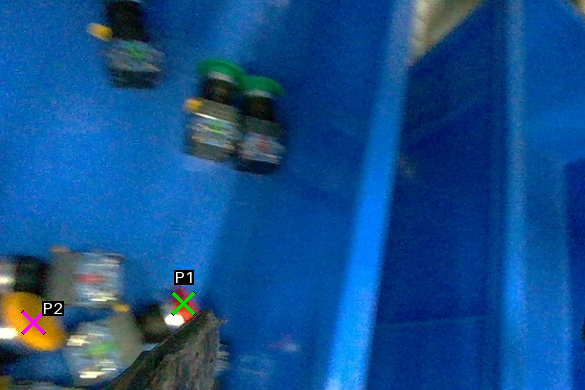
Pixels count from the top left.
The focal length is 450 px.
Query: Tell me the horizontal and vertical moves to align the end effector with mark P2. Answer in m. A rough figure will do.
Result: left: 0.19 meters, down: 0.10 meters
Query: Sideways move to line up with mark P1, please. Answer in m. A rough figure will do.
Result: left: 0.12 meters
